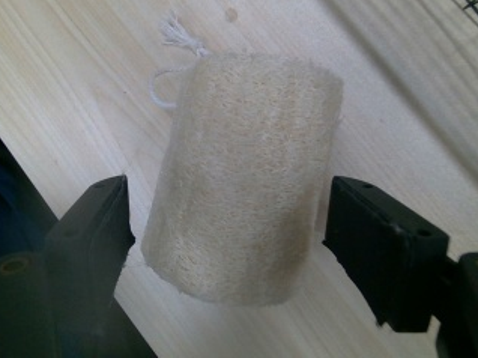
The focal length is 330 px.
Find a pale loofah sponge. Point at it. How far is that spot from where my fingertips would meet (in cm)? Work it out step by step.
Where the fingertips would meet: at (225, 196), depth ≈ 11.2 cm
Pale loofah sponge: at (233, 209), depth ≈ 10.3 cm
Ahead = object depth - fingertip depth = 10.3 - 11.2 = -0.9 cm
Right of the fingertips ≈ 0.2 cm
Down from the fingertips ≈ 0.4 cm
Total distance = √(ahead² + right² + down²) = √((-0.9)² + 0.2² + 0.4²) = 1.0 cm
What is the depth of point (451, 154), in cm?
13.3
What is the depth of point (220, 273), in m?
0.104
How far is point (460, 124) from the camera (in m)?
0.131
